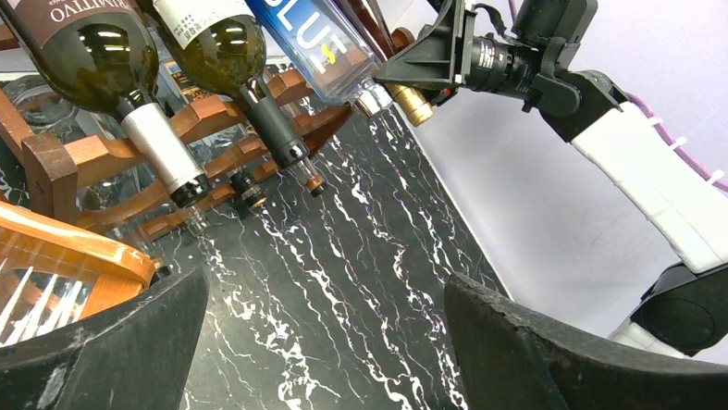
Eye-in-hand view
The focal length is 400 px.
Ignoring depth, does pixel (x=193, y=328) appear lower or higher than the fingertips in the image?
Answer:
Lower.
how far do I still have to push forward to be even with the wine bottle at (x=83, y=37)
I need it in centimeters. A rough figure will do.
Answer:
16cm.
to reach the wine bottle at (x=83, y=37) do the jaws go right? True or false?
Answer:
False.
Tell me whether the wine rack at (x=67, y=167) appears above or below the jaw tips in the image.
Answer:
Above.
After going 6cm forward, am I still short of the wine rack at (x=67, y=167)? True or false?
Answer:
True.
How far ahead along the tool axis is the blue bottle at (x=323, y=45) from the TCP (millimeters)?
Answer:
258mm.
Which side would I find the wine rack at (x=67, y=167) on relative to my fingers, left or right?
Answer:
Left.
